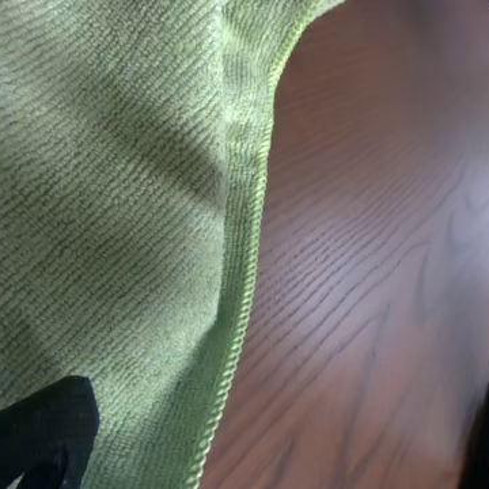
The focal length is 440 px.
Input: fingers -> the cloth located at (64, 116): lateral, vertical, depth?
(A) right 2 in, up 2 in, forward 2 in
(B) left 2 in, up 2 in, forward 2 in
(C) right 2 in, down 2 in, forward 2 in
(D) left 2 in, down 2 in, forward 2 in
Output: (B)
